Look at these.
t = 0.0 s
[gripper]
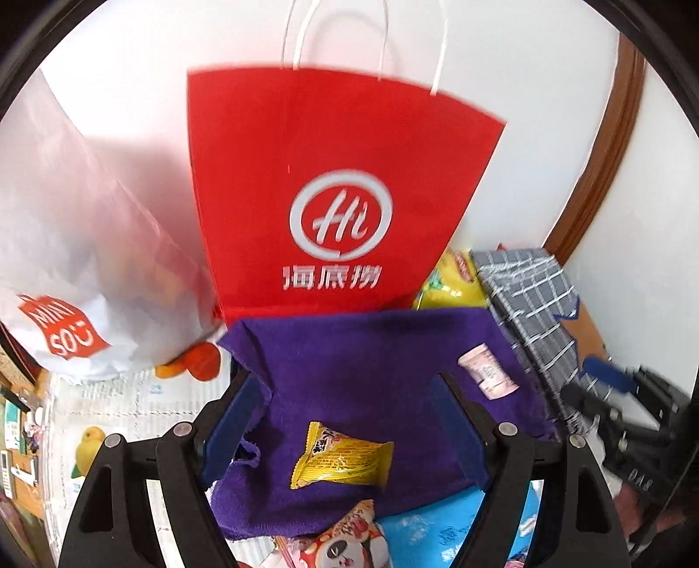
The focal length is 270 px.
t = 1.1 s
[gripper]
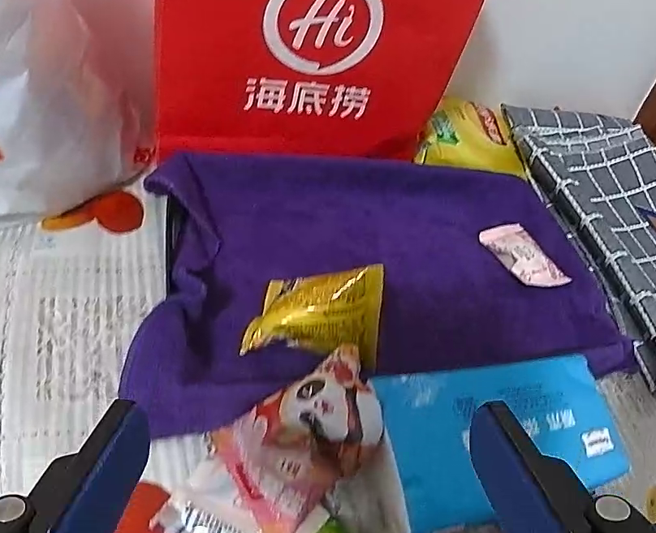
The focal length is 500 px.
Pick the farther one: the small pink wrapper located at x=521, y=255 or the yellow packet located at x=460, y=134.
The yellow packet
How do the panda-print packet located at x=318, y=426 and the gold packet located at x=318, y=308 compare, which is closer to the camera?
The panda-print packet
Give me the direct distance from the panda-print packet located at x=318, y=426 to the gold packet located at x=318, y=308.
0.082 meters
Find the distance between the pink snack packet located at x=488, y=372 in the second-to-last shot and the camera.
0.286 meters
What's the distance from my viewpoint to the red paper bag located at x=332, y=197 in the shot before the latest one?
0.193 meters
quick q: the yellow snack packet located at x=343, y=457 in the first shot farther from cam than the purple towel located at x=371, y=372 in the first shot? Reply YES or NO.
NO
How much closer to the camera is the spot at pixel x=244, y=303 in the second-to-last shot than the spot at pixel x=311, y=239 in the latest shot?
0.126 meters
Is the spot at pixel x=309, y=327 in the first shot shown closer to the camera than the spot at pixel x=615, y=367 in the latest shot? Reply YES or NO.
YES
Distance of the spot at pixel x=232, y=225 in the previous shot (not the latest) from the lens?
0.189 meters
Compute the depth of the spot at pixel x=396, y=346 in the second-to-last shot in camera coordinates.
0.313 meters
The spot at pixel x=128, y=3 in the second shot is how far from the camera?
0.352 meters
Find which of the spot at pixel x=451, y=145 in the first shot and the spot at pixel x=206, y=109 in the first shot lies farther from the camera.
The spot at pixel x=451, y=145 in the first shot
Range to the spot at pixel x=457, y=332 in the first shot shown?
0.332 meters
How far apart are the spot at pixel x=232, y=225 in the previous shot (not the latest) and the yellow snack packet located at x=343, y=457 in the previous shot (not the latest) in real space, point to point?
0.195 meters
